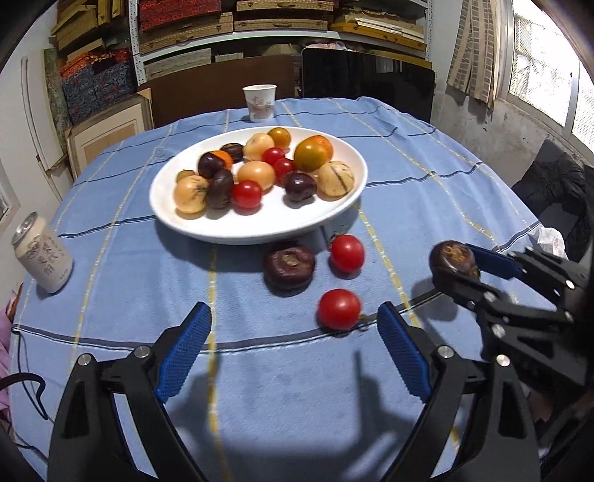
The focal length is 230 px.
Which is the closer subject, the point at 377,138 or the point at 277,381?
the point at 277,381

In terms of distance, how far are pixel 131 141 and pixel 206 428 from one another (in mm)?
659

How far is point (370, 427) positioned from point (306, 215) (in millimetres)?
193

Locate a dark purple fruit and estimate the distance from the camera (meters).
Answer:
(290, 267), 0.173 meters

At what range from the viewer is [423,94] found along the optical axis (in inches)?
46.22

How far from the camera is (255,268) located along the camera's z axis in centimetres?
19.5

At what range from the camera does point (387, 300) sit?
0.563 ft

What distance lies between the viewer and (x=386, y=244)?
0.21 m

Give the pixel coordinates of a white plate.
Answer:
[256,226]

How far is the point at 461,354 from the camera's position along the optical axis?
5.16 inches

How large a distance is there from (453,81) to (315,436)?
5.954 feet

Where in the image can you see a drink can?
[42, 259]

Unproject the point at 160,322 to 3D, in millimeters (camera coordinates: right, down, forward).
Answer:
(-109, 64, 156)

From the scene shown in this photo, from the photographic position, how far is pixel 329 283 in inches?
7.27

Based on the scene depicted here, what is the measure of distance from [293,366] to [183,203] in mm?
180

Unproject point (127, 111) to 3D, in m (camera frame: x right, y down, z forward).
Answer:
(-0.919, -0.738, 0.848)

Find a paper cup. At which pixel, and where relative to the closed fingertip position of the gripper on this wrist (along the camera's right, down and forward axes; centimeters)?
(259,102), offset (-7.2, -33.9, 28.9)

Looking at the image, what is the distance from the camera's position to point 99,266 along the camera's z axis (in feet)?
0.63

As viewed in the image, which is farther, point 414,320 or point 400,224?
point 400,224

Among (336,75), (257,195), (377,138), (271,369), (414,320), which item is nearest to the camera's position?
(271,369)

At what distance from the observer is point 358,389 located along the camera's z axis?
0.413ft
